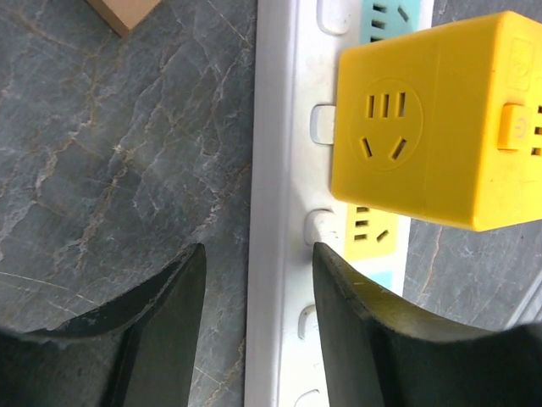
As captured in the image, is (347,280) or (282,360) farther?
(282,360)

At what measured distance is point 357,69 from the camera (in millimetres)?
133

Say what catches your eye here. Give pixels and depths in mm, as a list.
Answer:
- yellow cube (448, 119): 106 mm
- strip (274, 170): 144 mm

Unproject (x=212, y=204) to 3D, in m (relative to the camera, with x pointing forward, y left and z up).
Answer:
(0.157, 0.025, -0.001)

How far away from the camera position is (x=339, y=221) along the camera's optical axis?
0.509ft

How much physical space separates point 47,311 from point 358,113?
0.132m

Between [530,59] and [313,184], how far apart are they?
7.7cm

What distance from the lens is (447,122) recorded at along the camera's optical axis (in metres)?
0.106

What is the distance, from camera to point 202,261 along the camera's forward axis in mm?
138

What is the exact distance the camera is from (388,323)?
0.236 ft

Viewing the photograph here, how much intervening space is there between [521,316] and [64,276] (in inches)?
15.67

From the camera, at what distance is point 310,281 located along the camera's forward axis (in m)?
0.153

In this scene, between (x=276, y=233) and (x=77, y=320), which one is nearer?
(x=77, y=320)

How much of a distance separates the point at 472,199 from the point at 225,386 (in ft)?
0.460

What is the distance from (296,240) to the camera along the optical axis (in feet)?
0.479

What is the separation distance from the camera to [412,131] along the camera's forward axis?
0.379ft

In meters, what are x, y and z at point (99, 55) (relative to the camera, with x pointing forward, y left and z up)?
(0.124, 0.059, 0.051)

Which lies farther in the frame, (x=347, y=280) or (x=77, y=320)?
(x=347, y=280)
